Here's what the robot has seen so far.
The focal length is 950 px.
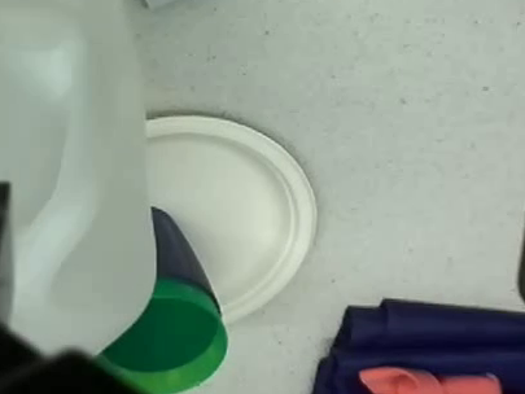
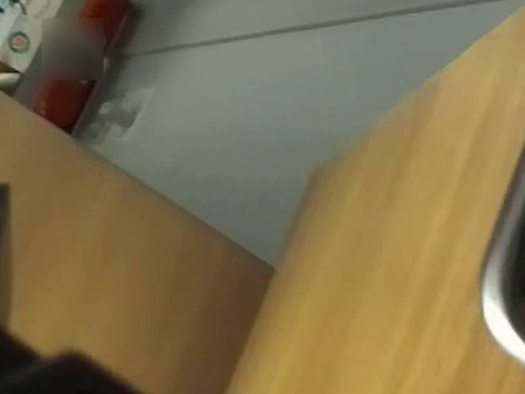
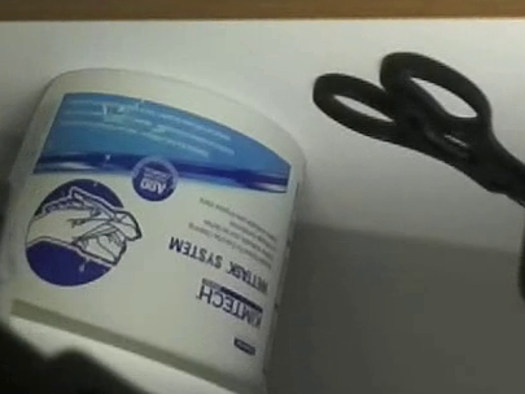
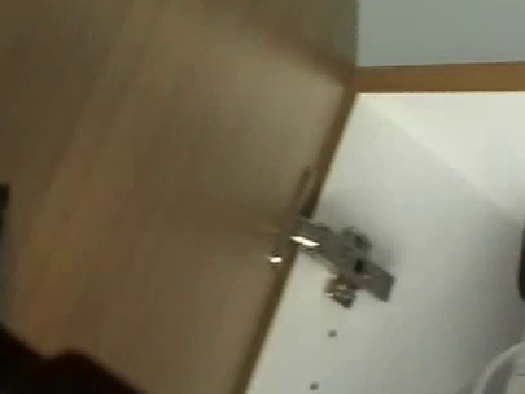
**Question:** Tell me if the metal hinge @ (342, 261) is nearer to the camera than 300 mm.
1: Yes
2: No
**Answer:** 2

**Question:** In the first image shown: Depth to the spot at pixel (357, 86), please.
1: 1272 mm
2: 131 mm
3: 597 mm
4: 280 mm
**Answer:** 3

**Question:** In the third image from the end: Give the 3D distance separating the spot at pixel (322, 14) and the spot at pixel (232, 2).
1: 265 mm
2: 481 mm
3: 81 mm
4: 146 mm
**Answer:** 1

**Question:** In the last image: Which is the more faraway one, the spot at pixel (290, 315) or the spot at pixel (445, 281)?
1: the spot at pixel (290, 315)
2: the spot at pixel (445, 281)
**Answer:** 2

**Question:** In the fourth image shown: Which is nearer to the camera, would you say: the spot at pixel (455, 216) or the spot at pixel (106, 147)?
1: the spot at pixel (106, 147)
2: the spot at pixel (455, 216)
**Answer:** 1

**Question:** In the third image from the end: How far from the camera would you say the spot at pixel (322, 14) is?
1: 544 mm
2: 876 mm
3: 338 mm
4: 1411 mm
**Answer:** 4

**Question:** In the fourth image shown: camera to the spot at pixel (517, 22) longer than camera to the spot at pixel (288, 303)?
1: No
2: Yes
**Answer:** 2

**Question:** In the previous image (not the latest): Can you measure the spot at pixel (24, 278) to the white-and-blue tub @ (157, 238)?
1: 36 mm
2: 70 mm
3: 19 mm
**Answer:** 2

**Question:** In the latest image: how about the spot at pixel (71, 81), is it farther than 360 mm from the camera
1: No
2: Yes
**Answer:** 1

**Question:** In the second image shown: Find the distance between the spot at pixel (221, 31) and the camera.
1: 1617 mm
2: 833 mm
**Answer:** 1

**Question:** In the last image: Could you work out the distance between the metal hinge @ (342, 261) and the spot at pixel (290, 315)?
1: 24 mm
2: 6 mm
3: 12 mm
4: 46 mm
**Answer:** 4

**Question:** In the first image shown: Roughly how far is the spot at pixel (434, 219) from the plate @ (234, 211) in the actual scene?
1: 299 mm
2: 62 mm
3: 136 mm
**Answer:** 3

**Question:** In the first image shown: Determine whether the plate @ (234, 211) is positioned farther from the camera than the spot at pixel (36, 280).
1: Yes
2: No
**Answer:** 1

